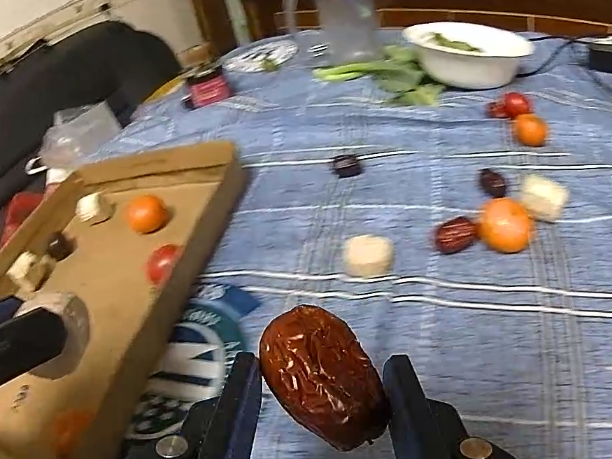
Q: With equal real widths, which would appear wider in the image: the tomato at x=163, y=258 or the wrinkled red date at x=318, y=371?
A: The wrinkled red date.
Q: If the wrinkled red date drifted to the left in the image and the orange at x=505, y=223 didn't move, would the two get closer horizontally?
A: No.
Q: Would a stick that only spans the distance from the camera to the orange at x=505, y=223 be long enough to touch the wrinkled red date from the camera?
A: Yes.
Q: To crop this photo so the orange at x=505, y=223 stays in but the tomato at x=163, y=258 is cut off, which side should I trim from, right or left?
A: Left.
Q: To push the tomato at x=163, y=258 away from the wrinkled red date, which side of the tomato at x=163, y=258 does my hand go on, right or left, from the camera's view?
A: Right.
